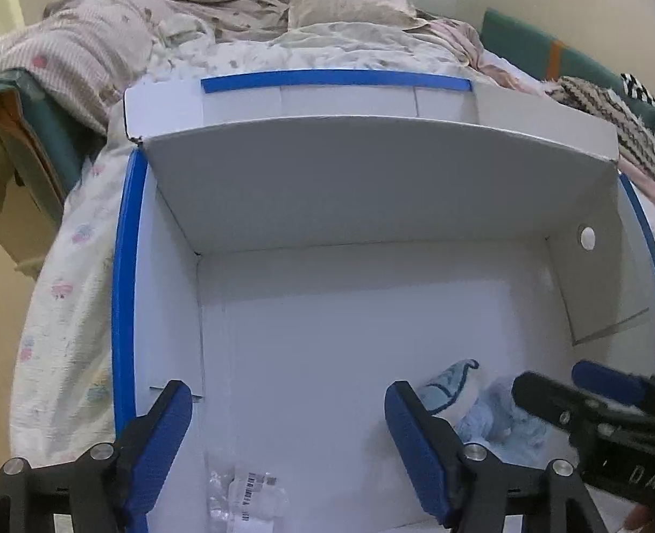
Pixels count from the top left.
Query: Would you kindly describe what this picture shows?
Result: An open white box with blue edging sits by a bed with rumpled bedding, holding a soft blue and white fabric item and a clear plastic packet with a label, while black gripper jaws with blue pads reach in from the bottom and right.
Query: Tell me if the white cardboard box seen at 346,210 is farther away than the spot at 384,99.
Result: Nope
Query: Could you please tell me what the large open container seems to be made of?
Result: It seems to be made of cardboard.
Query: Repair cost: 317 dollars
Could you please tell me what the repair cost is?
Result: The repair cost is 317 dollars.
Query: hey which is further back, the spot at 445,409 or the spot at 252,317
Result: The spot at 252,317
